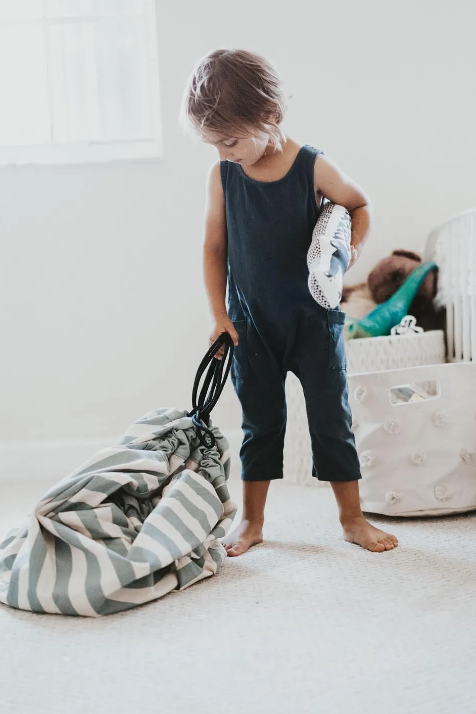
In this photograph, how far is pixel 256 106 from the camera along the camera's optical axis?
3.73 ft

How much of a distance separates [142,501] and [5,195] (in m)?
1.07

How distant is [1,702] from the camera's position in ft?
2.60

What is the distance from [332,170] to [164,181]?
2.53 ft

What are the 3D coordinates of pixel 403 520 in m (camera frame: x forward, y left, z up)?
(1.42, -0.32, -0.32)

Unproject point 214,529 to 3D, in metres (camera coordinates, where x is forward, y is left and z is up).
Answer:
(1.19, 0.04, -0.28)

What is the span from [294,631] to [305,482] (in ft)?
2.68

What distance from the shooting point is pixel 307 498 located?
1.63m

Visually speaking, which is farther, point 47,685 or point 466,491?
point 466,491

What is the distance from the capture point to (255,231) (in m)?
1.26

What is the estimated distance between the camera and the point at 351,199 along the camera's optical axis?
4.11 feet

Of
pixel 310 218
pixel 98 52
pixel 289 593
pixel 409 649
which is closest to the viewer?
pixel 409 649

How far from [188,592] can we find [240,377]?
0.39 m

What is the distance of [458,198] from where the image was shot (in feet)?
6.44

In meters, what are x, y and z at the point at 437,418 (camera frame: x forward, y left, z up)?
(1.41, -0.38, -0.12)

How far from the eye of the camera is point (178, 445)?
1226 mm

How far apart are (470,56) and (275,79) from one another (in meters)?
0.99

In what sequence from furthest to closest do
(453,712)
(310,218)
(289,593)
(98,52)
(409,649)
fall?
(98,52) → (310,218) → (289,593) → (409,649) → (453,712)

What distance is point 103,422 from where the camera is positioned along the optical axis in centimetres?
198

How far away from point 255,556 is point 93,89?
4.21 ft

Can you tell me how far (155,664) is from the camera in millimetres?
858

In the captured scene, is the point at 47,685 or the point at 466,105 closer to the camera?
the point at 47,685

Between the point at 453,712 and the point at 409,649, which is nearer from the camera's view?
the point at 453,712
